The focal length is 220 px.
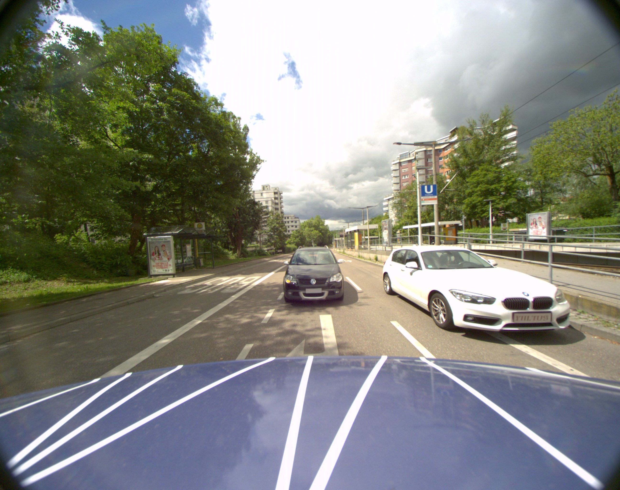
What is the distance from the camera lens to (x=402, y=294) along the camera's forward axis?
531cm

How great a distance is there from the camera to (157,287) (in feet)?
30.5

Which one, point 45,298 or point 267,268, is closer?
point 45,298

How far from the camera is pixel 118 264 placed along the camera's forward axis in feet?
43.4

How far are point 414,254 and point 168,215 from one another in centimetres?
2150

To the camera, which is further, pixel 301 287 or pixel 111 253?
pixel 111 253

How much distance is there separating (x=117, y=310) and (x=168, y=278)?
666cm

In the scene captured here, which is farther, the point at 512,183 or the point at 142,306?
the point at 512,183

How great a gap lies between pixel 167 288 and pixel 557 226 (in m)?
35.2

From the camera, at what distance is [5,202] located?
14.1m

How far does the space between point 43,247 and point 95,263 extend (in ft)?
10.3

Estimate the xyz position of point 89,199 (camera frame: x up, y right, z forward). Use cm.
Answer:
(166, -777, 763)

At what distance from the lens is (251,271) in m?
14.9

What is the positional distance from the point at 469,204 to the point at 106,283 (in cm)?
5071

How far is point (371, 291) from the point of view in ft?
24.7

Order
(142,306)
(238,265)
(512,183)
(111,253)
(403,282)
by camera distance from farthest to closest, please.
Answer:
(512,183) → (238,265) → (111,253) → (142,306) → (403,282)

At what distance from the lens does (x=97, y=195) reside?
7693 millimetres

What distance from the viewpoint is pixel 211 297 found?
302 inches

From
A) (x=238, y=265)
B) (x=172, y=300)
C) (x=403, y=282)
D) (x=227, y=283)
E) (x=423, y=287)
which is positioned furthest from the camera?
(x=238, y=265)

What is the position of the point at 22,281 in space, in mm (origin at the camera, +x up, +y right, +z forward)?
(-1471, -12596, 9489)

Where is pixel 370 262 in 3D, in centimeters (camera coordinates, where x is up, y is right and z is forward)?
(-122, 477, 1748)

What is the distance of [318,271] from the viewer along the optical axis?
6.03 meters

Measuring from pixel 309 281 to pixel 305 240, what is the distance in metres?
73.0
